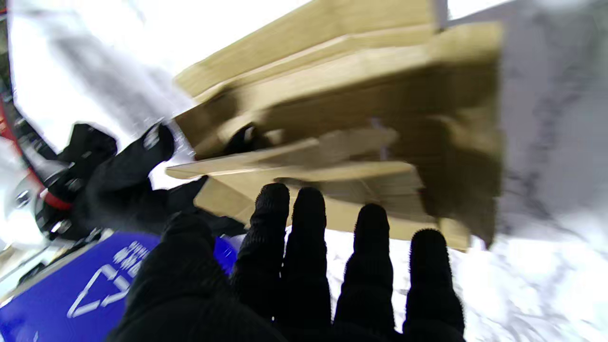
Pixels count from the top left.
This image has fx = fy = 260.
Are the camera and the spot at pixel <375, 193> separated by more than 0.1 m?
yes
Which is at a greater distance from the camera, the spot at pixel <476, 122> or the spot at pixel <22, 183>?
the spot at pixel <22, 183>
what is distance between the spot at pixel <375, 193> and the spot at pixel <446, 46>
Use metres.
around 0.075 m
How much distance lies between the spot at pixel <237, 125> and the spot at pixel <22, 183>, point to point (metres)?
around 0.191 m
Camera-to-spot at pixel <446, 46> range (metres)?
around 0.103 m
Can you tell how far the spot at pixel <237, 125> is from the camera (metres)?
around 0.195 m
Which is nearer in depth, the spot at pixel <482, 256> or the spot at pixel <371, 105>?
the spot at pixel <371, 105>
